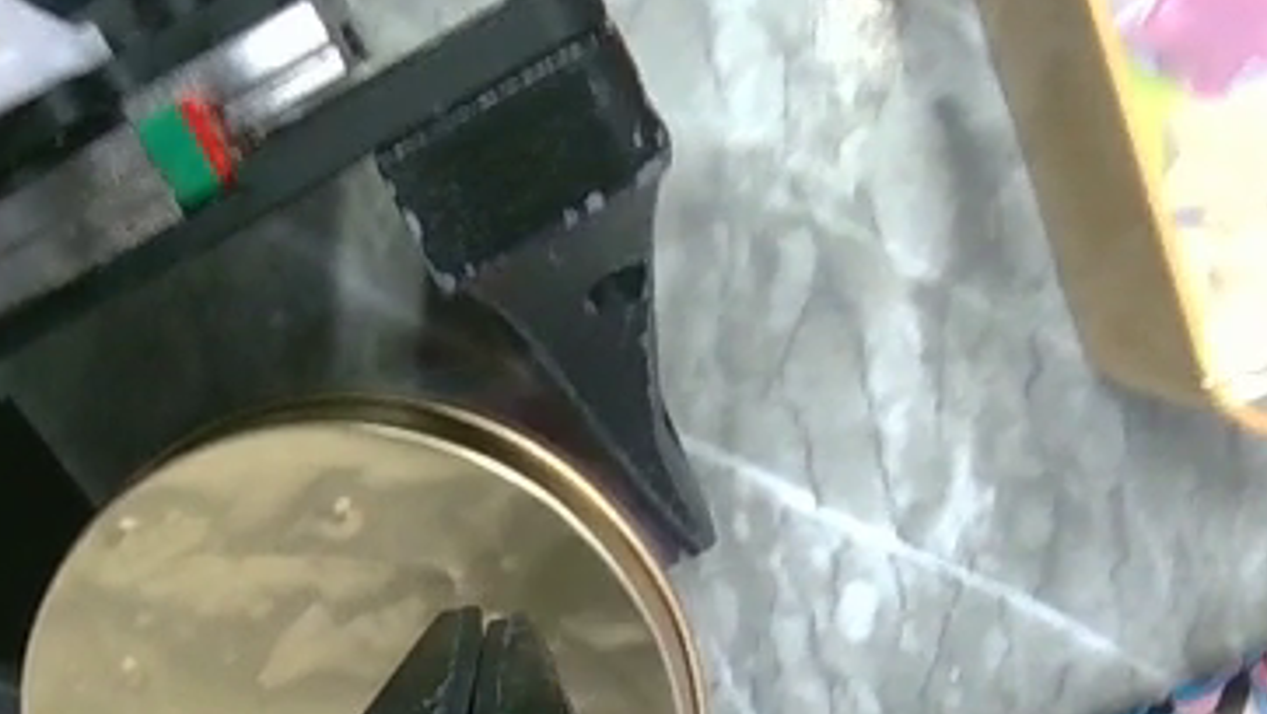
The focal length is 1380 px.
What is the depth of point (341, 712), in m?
0.164
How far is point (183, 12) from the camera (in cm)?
10.9
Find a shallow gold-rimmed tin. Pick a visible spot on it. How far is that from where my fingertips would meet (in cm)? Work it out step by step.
Where the fingertips would meet: at (482, 646), depth: about 14.9 cm
Shallow gold-rimmed tin: at (236, 607), depth: about 16.3 cm
Ahead = object depth - fingertip depth = 16.3 - 14.9 = 1.4 cm
Right of the fingertips: about -3.0 cm
Down from the fingertips: about -0.3 cm
Straight-line distance = sqrt(ahead^2 + right^2 + down^2) = sqrt(1.4^2 + (-3.0)^2 + (-0.3)^2) = 3.3 cm
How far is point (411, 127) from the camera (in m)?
0.106
